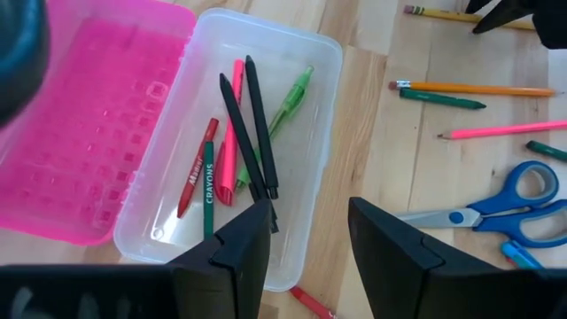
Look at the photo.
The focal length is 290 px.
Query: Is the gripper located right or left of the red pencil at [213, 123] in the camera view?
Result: Right.
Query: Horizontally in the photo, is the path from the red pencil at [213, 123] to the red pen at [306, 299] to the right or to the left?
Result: Right.
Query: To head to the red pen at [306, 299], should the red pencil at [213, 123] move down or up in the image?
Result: Down.
